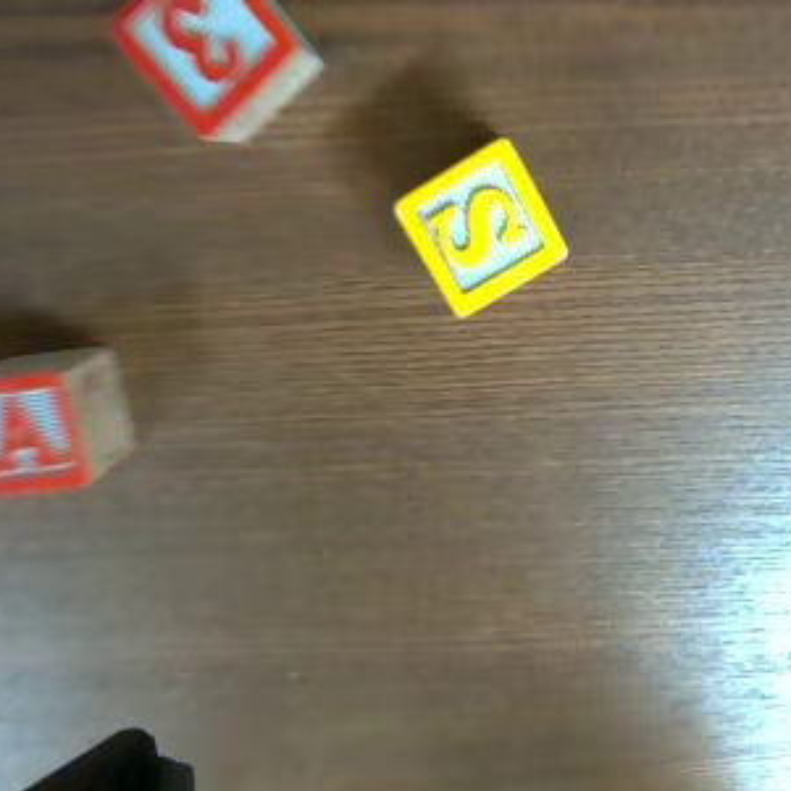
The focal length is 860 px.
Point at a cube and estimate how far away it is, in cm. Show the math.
Pixel: (476, 222)
Edge pixels: (447, 169), (517, 286)
Span in pixels = sqrt((517 - 447)**2 + (286 - 169)**2) = 136 px
Physical span ~ 3.1 cm
Depth = focal length * physical span / span in pixels = 860 * 3.1 / 136 = 19.6 cm
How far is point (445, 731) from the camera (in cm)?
28.2
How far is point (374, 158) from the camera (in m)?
0.219
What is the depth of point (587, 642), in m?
0.270
